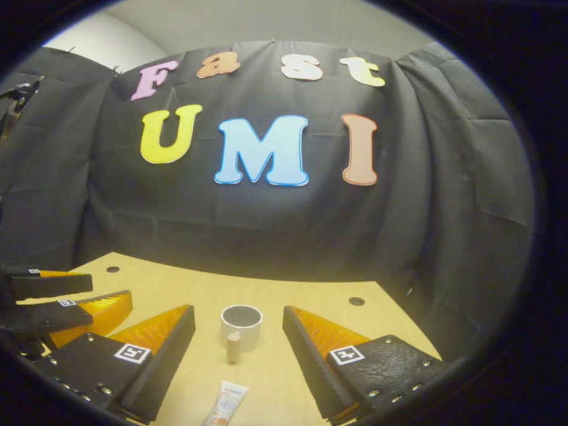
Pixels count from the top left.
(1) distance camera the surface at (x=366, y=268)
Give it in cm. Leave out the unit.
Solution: 72.7
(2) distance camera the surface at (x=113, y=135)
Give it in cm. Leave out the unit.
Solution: 66.2
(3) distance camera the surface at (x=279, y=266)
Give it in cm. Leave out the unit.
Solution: 72.0
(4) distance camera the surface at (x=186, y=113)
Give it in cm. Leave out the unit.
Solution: 68.0
